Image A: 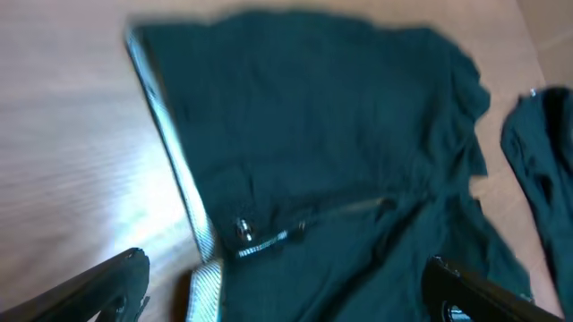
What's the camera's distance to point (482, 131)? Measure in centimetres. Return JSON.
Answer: {"answer_cm": 50.0}
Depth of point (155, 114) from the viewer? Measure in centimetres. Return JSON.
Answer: {"answer_cm": 22.4}
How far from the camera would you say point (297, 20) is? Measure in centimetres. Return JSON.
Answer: {"answer_cm": 31.6}
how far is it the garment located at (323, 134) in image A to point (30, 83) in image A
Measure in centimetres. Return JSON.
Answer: {"answer_cm": 23.7}
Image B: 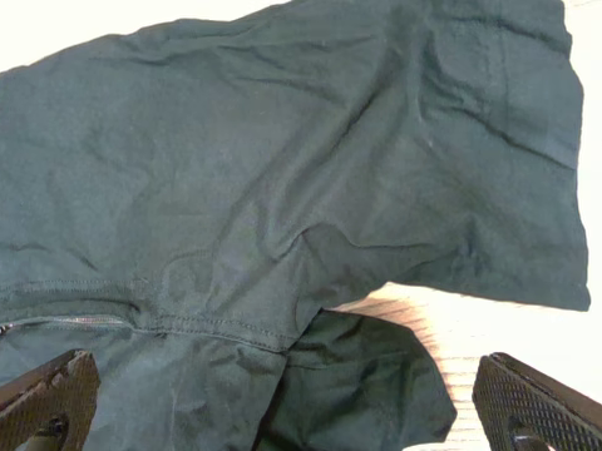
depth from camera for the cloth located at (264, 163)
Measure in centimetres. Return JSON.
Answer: {"answer_cm": 29.8}
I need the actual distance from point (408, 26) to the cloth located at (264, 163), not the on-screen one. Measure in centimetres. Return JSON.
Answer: {"answer_cm": 14.2}
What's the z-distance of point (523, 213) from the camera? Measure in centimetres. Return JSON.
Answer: {"answer_cm": 27.1}
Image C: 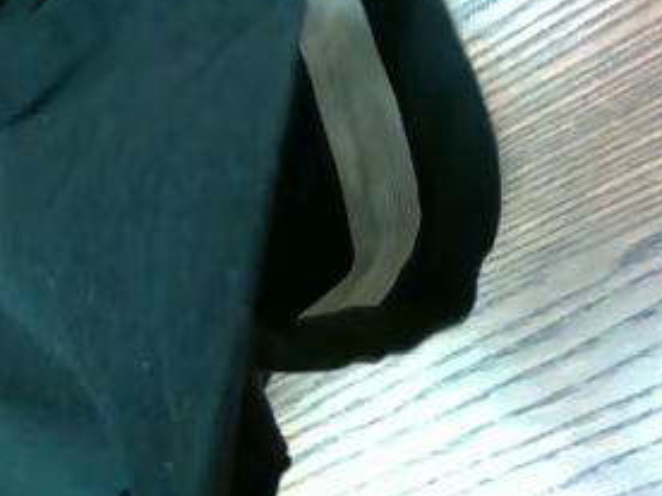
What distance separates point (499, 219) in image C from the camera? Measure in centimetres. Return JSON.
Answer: {"answer_cm": 26.9}
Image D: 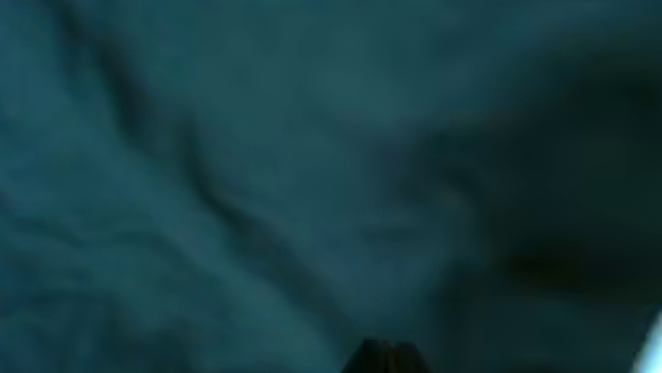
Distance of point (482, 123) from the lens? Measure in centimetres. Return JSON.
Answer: {"answer_cm": 14.3}
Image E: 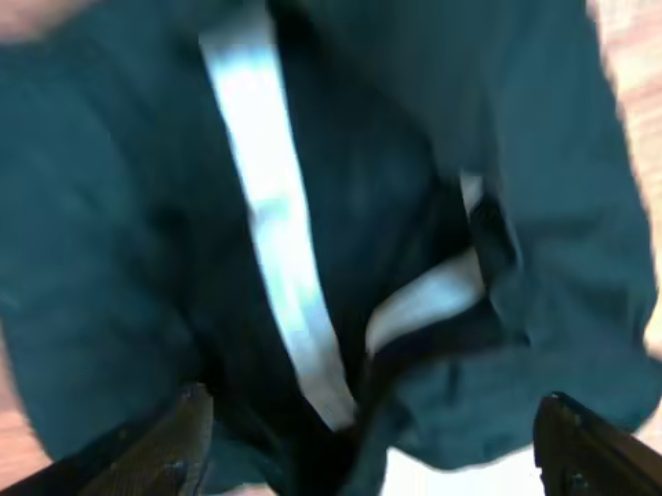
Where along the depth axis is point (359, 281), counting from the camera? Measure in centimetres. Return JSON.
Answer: {"answer_cm": 23.7}
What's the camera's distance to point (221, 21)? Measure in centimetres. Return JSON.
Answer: {"answer_cm": 21.7}
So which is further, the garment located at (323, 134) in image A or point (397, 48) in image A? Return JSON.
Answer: {"answer": "point (397, 48) in image A"}
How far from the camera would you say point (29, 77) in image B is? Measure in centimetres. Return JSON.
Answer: {"answer_cm": 32.6}
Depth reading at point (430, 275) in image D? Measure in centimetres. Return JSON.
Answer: {"answer_cm": 15.0}
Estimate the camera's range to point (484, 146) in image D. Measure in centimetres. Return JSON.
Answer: {"answer_cm": 14.3}
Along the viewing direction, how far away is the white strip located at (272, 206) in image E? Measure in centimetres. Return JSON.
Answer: {"answer_cm": 23.3}
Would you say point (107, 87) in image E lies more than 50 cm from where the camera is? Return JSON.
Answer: {"answer": false}
